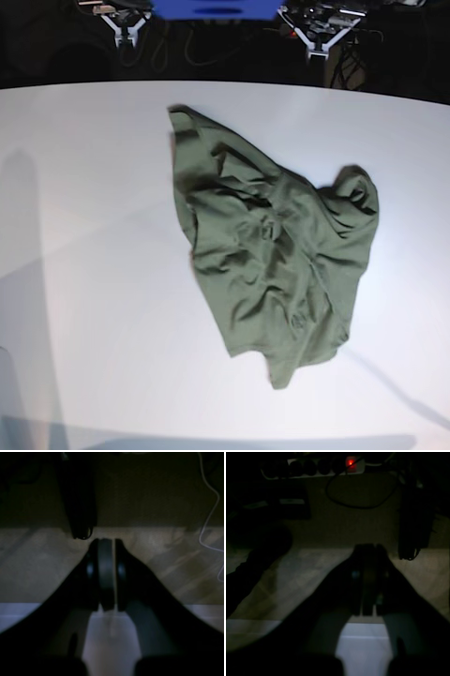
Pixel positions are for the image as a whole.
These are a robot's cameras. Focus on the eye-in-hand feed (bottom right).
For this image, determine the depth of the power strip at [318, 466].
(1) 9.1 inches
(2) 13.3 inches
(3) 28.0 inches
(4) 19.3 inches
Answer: 4
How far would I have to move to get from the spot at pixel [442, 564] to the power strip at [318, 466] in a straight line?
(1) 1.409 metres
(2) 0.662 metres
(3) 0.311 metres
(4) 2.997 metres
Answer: 2
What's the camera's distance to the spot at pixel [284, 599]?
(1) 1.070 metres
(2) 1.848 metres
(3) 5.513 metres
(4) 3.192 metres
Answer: 1
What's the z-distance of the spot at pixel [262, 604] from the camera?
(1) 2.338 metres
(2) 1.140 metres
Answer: 2
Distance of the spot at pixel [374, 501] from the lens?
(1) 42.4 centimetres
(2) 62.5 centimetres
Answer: 2
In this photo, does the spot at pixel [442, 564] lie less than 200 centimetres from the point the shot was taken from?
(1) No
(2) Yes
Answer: 2
